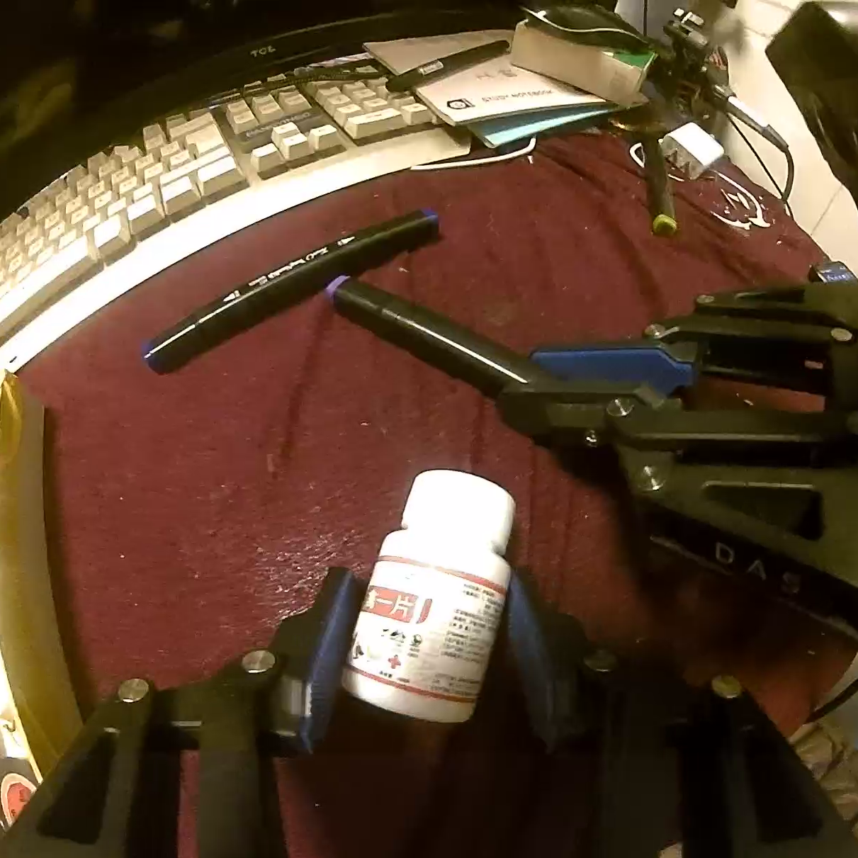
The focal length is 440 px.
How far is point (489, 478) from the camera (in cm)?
14.1
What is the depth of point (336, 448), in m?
0.146
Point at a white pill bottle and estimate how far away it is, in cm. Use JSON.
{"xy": [427, 625], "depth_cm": 9.0}
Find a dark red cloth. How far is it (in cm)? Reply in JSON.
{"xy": [207, 490], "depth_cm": 14.0}
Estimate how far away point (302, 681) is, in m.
0.072
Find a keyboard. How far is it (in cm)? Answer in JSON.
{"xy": [207, 171], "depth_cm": 18.5}
